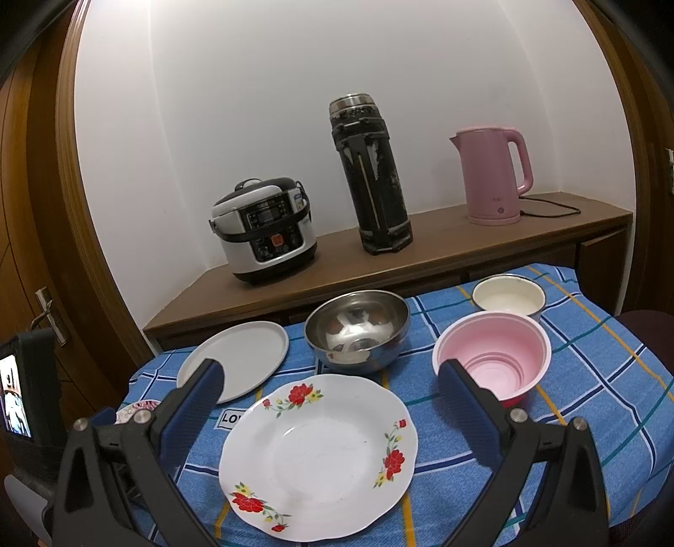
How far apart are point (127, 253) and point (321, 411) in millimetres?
588

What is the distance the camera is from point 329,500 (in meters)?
0.15

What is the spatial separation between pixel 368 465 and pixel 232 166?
0.84 meters

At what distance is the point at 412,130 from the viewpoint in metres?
0.66

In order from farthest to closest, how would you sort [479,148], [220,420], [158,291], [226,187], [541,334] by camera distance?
[226,187] → [158,291] → [479,148] → [220,420] → [541,334]

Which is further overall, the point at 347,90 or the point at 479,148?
the point at 347,90

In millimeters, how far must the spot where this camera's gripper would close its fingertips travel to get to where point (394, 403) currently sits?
118

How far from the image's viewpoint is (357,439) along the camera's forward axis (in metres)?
0.21

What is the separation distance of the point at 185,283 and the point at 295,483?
0.71 metres

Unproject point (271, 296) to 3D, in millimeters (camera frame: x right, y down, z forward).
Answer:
(-106, 15, 466)

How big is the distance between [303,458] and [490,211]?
1.913ft

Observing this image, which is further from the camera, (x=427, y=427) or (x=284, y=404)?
(x=284, y=404)

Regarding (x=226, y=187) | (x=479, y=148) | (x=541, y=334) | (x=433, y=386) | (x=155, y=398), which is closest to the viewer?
(x=541, y=334)

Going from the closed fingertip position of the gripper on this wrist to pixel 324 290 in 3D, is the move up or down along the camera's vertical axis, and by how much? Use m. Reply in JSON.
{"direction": "up", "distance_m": 0.033}

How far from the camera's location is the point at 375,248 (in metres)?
0.51

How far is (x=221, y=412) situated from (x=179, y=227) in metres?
0.67

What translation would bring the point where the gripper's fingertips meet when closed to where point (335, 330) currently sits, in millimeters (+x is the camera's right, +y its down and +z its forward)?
(7, 18, 204)

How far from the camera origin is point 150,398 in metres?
0.33

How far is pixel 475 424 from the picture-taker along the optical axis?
2.74 inches

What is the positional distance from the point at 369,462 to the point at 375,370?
106mm

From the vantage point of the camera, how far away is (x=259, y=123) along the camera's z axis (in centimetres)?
66.6

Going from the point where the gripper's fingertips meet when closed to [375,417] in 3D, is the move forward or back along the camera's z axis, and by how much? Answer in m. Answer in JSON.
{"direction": "forward", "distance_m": 0.084}

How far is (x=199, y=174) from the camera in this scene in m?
0.73

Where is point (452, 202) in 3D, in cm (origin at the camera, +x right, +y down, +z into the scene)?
(40.4, -28.0, 74.2)

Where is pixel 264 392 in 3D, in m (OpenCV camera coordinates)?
(-0.082, 0.133, 0.303)

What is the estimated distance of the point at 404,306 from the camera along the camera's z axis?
11.81 inches

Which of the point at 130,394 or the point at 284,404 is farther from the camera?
the point at 130,394
